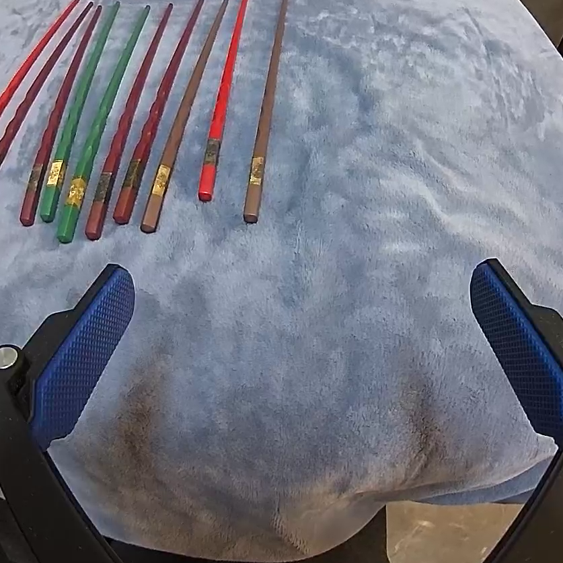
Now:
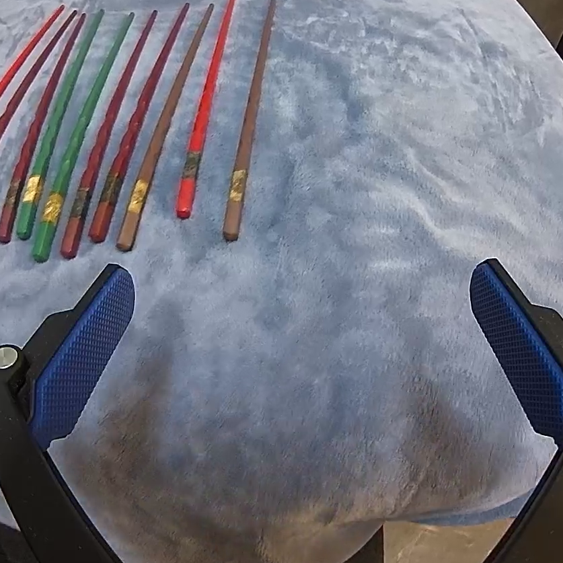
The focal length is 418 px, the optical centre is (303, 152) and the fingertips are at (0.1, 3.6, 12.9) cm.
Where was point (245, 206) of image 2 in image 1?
[263, 191]
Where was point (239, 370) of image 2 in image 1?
[259, 345]
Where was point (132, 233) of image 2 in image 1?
[156, 216]
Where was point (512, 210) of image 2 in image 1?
[513, 199]
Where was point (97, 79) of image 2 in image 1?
[116, 70]
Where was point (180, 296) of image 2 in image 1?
[202, 275]
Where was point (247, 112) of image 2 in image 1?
[264, 103]
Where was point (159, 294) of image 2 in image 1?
[181, 274]
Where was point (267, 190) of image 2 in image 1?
[284, 177]
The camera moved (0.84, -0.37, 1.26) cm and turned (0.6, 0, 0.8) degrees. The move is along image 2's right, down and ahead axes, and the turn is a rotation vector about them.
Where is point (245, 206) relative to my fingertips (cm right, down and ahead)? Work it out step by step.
In image 1: (263, 191)
Lens distortion: small
With the camera's turn undone = (263, 191) rotated by (-0.6, 0, -0.8) degrees = (264, 196)
Disparity in x = 264 - 245 = 19 px
Pixels from centre = 264 - 303 = -39 px
Depth = (focal length · move right - pixels from centre · move ahead) / disparity = (418 · 0.84 - (-39) · 1.26) / 19 = (351.12 - (-49.14)) / 19 = 400.26 / 19 = 21.1 cm
Right of the camera = (x - centre x) · depth / focal length = (245 - 303) · 21.1 / 418 = -2.9 cm
Down from the camera = (y - centre y) · depth / focal length = (206 - 152) · 21.1 / 418 = 2.7 cm
From the fingertips = (right, down, depth) - fingertips = (-2.9, 2.7, 21.1) - (0.1, 3.6, 12.9) = (-3.0, -0.9, 8.2) cm
Would closing now pinch that exact spot? no
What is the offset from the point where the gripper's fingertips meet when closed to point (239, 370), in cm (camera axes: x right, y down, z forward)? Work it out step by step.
In image 1: (259, 345)
Lens distortion: too large to triangulate
Depth by eye ≈ 14.9 cm
Right of the camera ≈ -2.6 cm
Down from the camera ≈ 8.7 cm
From the fingertips = (right, down, depth) - fingertips = (-2.6, 8.7, 14.9) - (0.1, 3.6, 12.9) = (-2.7, 5.1, 2.0) cm
Would closing now pinch that exact spot? no
